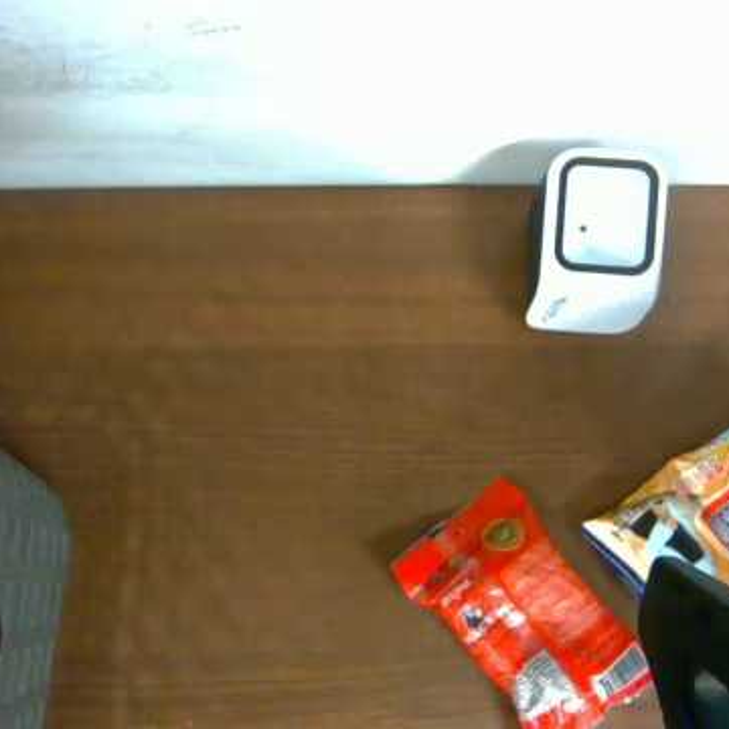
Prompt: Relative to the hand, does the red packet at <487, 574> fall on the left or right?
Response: Right

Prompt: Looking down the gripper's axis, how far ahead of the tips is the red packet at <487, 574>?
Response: 27.4 centimetres

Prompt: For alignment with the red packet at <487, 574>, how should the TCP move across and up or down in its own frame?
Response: Right by 11.3 centimetres, then down by 25.7 centimetres

